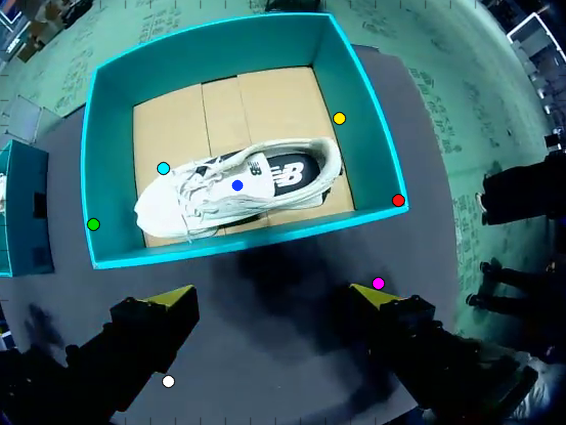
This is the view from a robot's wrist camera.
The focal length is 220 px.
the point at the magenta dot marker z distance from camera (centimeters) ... 34.9
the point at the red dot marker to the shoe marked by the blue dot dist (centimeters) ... 18.2
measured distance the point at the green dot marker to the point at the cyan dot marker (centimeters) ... 11.7
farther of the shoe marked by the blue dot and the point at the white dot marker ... point at the white dot marker
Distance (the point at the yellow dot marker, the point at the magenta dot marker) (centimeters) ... 28.8
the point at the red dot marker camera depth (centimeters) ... 21.7
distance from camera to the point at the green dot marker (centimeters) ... 18.3
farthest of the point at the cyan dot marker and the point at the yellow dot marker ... point at the yellow dot marker
